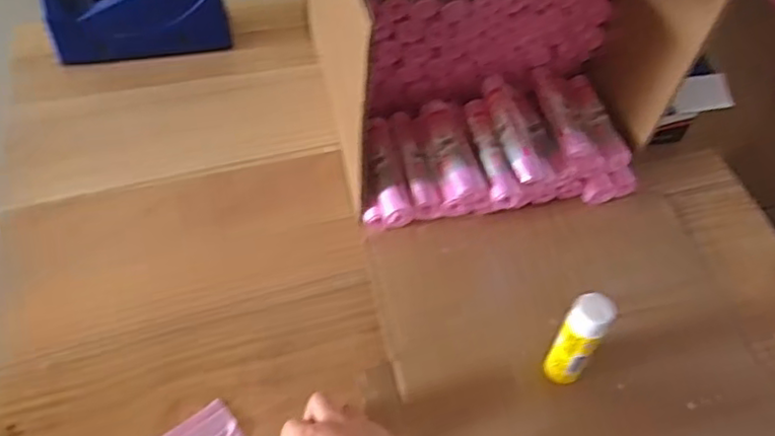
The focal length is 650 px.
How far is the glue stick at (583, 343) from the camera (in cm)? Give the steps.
Edges: (604, 294), (550, 380)
Actual size ≈ 8.4 cm
Size in pixels = √((604 − 550)² + (380 − 294)²) = 102 px
Depth = focal length × actual size ÷ size in pixels = 650 × 8.4 ÷ 102 = 53.5 cm
